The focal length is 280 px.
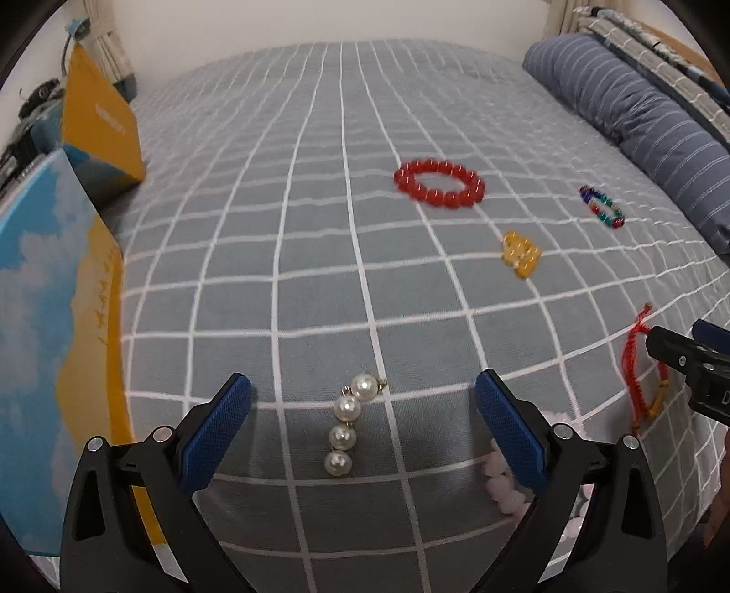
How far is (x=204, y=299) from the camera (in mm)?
146

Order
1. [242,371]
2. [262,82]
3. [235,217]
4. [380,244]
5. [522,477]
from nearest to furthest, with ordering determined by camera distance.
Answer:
[522,477], [242,371], [380,244], [235,217], [262,82]

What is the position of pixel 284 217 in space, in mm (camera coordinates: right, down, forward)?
(-55, -58, 188)

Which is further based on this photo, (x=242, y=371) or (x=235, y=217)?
(x=235, y=217)

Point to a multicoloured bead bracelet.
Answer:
(602, 206)

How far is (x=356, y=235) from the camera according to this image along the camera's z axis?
0.175m

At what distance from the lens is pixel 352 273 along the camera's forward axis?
155 mm

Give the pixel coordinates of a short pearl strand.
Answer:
[348,424]

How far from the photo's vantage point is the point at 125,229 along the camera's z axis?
192mm

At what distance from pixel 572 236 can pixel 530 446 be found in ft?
0.635

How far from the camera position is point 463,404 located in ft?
0.381

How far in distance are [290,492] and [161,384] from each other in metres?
0.087

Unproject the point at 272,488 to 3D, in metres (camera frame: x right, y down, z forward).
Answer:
(-0.039, 0.082, 0.097)

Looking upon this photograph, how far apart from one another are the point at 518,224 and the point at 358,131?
0.213 m

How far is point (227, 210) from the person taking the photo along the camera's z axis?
0.196m

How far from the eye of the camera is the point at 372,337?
0.134 metres

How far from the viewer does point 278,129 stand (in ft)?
0.993

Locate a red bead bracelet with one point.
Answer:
(439, 182)

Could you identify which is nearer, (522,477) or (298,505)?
(522,477)

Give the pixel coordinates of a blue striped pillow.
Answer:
[647, 114]

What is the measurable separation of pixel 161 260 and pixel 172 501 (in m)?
0.179
